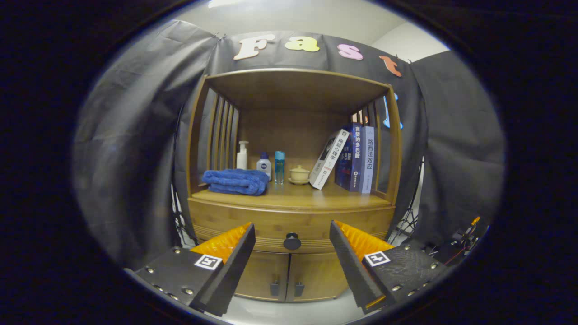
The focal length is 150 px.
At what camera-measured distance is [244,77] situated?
0.327 m

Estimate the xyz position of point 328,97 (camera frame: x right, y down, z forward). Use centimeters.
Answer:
(12.8, -29.2, 46.6)

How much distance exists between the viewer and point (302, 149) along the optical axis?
0.665 metres

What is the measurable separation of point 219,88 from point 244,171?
0.332 meters

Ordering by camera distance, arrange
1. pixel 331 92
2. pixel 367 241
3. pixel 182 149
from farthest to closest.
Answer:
pixel 182 149 → pixel 331 92 → pixel 367 241

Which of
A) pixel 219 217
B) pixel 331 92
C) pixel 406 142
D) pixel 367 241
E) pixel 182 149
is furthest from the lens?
pixel 406 142

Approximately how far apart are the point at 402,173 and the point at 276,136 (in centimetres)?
80.0

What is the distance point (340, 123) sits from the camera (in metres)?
0.657

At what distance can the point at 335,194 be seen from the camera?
1.438ft

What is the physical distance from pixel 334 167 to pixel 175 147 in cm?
82.6

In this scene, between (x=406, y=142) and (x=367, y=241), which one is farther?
(x=406, y=142)

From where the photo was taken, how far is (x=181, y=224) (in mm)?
680

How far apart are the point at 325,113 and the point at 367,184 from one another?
0.426m

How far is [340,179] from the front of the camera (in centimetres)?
57.1

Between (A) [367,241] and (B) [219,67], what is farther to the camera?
(B) [219,67]

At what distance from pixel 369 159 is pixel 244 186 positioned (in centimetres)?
39.2

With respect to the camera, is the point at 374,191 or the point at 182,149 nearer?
the point at 374,191

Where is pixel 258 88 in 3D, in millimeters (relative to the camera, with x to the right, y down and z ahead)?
(-109, -300, 410)

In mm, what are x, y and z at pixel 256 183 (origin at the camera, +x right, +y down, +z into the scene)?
(-95, 44, 378)

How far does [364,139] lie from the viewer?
44.3cm

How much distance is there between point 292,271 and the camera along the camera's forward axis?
322 mm

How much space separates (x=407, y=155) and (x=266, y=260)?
0.979 metres

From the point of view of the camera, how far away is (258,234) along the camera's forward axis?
31.0cm
